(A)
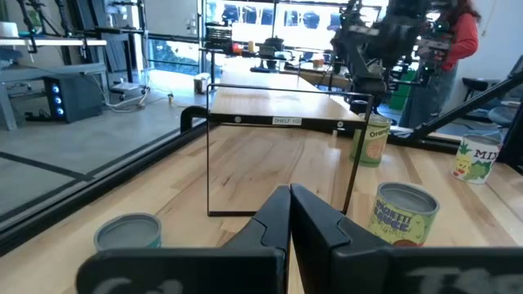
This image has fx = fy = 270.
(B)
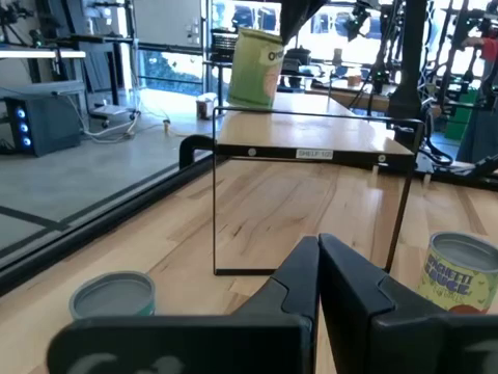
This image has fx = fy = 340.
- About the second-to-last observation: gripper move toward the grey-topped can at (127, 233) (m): left by 0.159, down by 0.128, forward by 0.142
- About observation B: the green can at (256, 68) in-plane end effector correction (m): left by 0.048, up by 0.056
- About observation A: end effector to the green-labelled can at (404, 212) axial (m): 0.137
